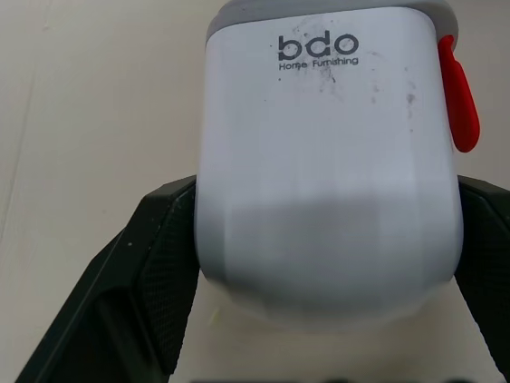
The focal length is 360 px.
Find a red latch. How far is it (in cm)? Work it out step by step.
Position in the image: (458, 102)
Edges: (448, 36), (469, 151)
Size in the image = sqrt((469 - 448)^2 + (151 - 36)^2) = 117 px
Real size ≈ 3.4 cm
Distance from the camera = focal length * real size / size in the image = 360 * 3.4 / 117 = 10.5 cm
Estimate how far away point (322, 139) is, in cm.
7.9
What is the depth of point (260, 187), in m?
0.08
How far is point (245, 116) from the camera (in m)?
0.08
